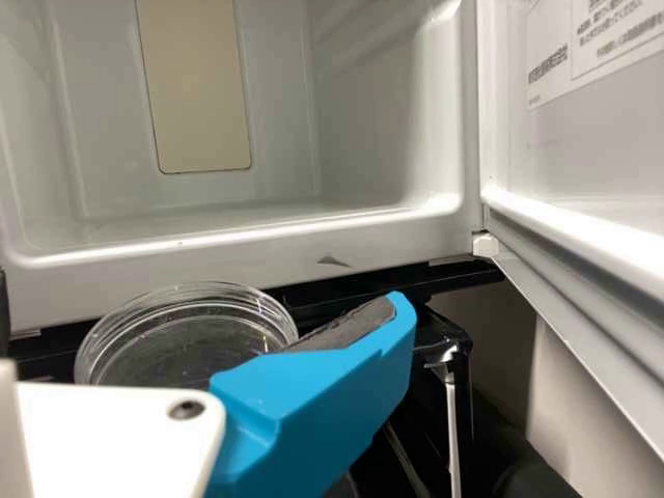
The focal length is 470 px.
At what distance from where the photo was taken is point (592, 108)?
12.8 centimetres

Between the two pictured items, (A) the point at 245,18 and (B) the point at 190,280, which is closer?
(B) the point at 190,280

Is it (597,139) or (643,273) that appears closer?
(643,273)

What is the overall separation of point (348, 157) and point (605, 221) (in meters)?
0.378

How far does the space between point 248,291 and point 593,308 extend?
0.162 metres

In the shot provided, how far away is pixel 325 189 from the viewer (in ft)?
1.818

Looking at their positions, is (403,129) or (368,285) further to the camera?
(403,129)

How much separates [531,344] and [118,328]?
286mm

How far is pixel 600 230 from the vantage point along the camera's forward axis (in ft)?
0.382

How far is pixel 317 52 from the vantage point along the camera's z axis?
20.58 inches

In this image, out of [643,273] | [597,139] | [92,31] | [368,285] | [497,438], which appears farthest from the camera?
[92,31]

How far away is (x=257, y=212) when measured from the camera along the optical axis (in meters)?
0.461

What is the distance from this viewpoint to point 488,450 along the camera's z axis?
0.347 m

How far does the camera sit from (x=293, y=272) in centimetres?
28.3

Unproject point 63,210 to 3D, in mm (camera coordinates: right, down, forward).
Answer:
(-245, -35, 431)

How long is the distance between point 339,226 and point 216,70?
313mm

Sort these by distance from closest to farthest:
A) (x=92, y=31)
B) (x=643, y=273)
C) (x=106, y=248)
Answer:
(x=643, y=273)
(x=106, y=248)
(x=92, y=31)

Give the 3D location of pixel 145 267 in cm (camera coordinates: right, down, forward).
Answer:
(-9.9, 1.0, 25.0)

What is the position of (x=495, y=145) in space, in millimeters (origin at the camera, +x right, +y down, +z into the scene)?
(96, -60, 274)

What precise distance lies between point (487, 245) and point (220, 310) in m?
0.185

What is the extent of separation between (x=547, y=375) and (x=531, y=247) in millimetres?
190

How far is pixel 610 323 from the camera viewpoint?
114 millimetres

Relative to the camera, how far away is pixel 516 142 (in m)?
0.228
